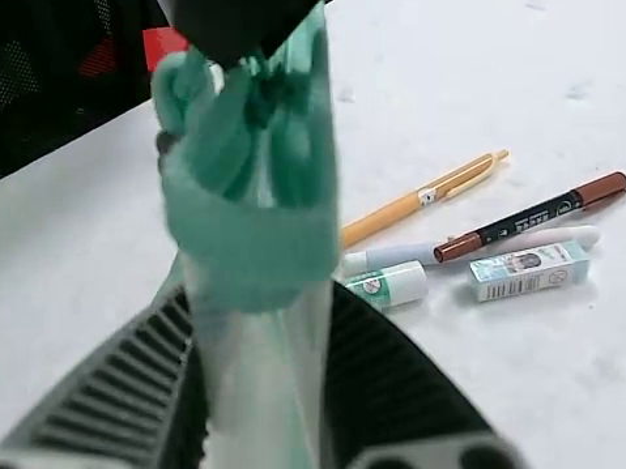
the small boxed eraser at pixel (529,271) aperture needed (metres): 0.020
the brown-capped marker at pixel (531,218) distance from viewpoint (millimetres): 320
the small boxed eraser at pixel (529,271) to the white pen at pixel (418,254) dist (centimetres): 5.6
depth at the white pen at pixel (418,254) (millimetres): 321
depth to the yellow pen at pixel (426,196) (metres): 0.358
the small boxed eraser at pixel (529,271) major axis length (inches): 2.3
